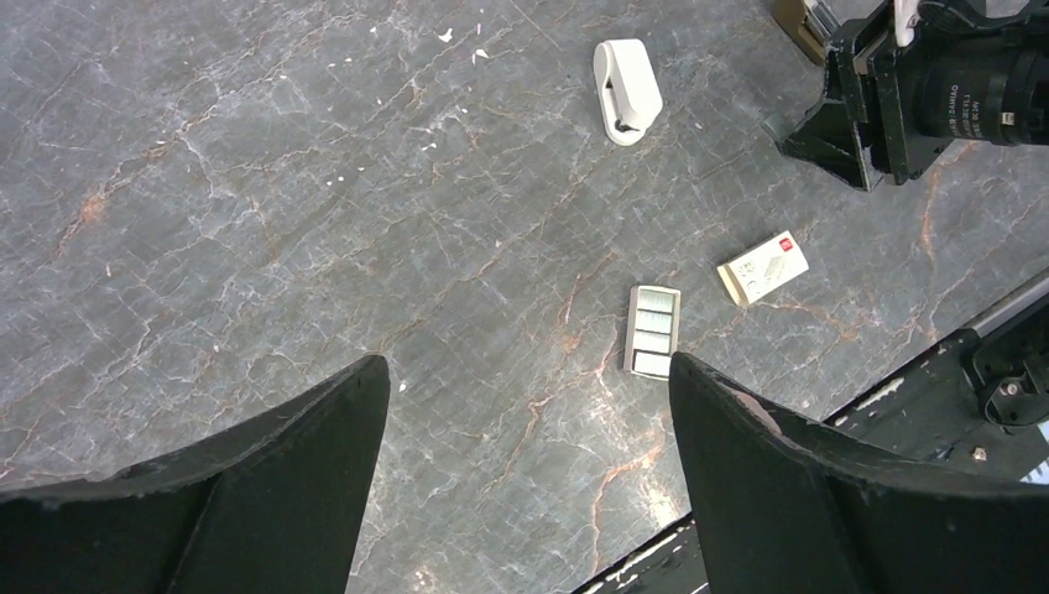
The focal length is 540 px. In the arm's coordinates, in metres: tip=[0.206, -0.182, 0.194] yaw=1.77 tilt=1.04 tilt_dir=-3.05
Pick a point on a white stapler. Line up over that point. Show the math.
White stapler: at (627, 92)
Spot straight below the gripper: (475, 373)
Error right in the picture ≈ 0.088 m
Error up in the picture ≈ 0.170 m
Picture right, in the arm's axes = (cos(yaw), sin(yaw)) = (cos(1.77), sin(1.77)) = (-0.198, 0.980)
Picture up, in the arm's axes = (-sin(yaw), cos(yaw)) = (-0.980, -0.198)
Move = error right × picture right + error up × picture up = 0.088 × (-0.198, 0.980) + 0.170 × (-0.980, -0.198) = (-0.184, 0.053) m
Goal = tip + move = (0.206, -0.182) + (-0.184, 0.053) = (0.022, -0.129) m
Length of the move = √((-0.184)² + 0.053²) = 0.191 m
Lined up before the move (within 0.02 m)? 0.191 ≥ 0.02, so no
